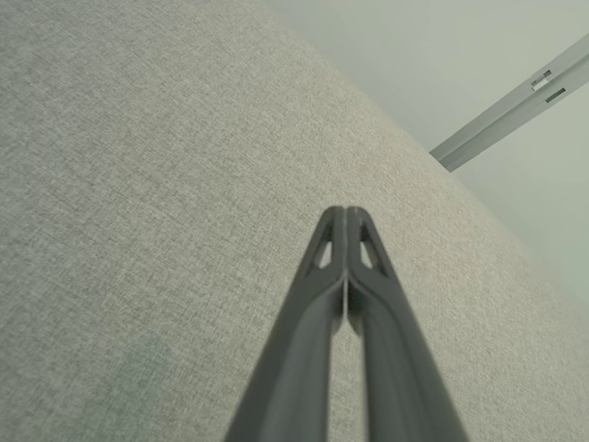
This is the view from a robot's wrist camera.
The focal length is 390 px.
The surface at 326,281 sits 7.7 centimetres from the camera.
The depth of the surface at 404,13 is 59.2 centimetres.
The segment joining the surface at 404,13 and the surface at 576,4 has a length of 26.0 centimetres.
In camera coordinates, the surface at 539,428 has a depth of 27.5 centimetres.
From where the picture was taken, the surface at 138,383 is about 15.0 centimetres away.
